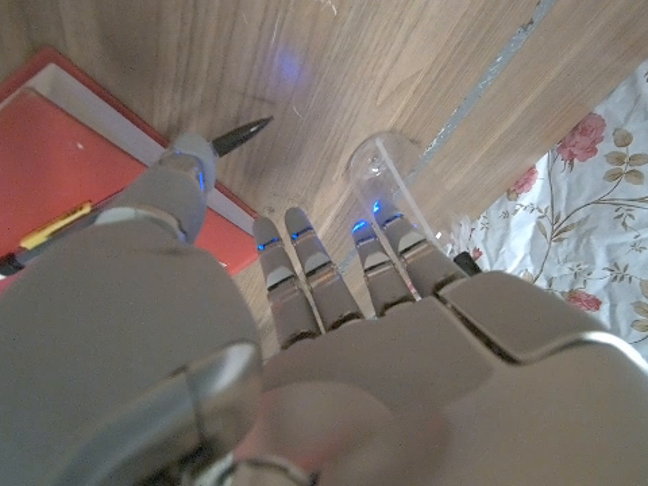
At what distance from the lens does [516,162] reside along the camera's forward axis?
0.415 m

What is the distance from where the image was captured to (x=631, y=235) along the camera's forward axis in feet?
1.179

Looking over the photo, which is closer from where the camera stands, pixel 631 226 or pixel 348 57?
pixel 348 57

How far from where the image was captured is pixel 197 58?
0.158 meters

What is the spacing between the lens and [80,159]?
13.5 centimetres

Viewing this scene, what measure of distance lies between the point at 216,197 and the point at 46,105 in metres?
0.098

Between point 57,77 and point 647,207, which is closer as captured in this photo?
point 57,77

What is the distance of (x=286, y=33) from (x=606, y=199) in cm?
45.1

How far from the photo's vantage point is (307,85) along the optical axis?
0.636ft

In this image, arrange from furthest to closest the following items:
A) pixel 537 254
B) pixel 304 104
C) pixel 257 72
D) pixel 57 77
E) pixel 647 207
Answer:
1. pixel 537 254
2. pixel 647 207
3. pixel 304 104
4. pixel 257 72
5. pixel 57 77

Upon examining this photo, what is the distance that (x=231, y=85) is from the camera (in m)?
0.175

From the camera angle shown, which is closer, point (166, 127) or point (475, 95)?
point (166, 127)

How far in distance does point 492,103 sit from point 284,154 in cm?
21.2

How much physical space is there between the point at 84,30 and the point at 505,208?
53.5 centimetres

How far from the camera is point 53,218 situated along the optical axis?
0.149 m

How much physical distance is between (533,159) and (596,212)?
0.343 ft

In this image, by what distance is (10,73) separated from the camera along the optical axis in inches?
5.30

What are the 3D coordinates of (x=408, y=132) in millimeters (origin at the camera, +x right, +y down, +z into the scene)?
(76, -90, 269)

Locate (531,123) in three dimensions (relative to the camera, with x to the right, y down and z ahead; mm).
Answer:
(249, -131, 350)

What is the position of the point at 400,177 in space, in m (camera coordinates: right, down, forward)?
(0.064, -0.050, 0.250)

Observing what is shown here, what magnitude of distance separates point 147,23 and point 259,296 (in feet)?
0.946

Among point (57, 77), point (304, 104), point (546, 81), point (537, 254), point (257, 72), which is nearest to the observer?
point (57, 77)

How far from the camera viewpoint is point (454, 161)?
1.116 ft
